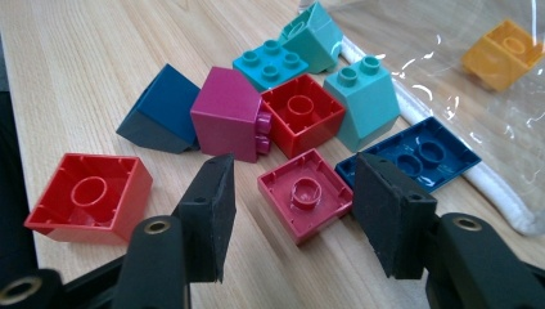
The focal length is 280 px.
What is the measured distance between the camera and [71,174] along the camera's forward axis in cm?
11.5

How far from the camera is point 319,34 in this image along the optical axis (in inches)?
6.48

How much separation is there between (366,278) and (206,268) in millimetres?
74

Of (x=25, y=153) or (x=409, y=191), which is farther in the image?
(x=25, y=153)

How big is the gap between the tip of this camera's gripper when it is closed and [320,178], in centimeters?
2.2

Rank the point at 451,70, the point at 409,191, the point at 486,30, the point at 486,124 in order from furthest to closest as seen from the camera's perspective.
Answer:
the point at 486,30, the point at 451,70, the point at 486,124, the point at 409,191

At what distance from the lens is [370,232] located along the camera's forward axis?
3.34 inches

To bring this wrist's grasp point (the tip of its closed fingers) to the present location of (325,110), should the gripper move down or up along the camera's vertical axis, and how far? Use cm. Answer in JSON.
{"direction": "up", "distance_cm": 2.9}

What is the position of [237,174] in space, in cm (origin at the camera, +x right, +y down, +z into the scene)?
(-1.7, 1.0, 13.9)

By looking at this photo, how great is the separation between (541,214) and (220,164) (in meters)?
0.15

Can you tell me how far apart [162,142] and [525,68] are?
0.682 feet

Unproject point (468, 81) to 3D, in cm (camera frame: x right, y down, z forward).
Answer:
(13.0, -4.8, 18.4)

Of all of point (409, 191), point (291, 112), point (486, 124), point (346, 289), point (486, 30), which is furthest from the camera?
point (486, 30)

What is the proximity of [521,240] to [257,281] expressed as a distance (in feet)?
0.39

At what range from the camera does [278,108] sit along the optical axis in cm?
14.5

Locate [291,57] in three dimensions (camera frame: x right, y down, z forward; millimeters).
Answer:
(11, -55, 159)

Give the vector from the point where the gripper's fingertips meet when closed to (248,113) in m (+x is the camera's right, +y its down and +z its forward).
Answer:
(-0.019, -0.024, 0.007)

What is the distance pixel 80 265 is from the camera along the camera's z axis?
0.11 m

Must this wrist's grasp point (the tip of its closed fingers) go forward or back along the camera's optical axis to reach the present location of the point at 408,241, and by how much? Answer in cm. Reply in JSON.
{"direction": "back", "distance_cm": 4.2}

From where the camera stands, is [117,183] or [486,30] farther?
[486,30]

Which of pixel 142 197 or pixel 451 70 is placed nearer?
pixel 142 197

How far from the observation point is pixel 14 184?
0.18 m

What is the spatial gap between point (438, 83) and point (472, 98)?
0.02 meters

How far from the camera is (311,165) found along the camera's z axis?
0.13m

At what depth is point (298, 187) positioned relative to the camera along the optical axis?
0.12 meters

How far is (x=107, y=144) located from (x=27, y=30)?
0.13m

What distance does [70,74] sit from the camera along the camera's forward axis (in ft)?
0.57
